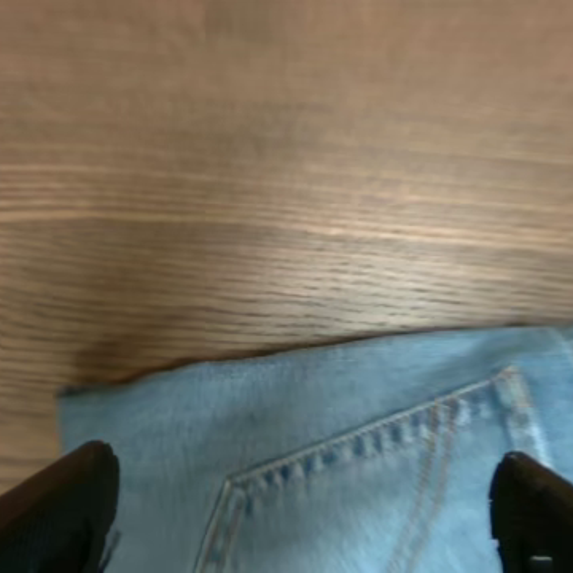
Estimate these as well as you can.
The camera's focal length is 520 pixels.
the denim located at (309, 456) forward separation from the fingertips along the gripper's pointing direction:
86 mm
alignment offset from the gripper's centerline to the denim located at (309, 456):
1 mm right, 80 mm down
